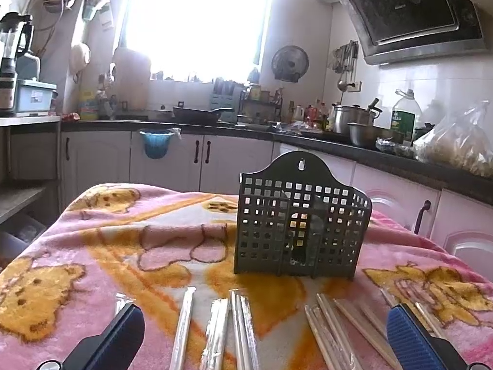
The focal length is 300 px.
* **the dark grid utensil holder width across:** 17.7 centimeters
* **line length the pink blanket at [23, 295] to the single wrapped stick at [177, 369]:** 20.7 centimeters
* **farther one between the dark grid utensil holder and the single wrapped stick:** the dark grid utensil holder
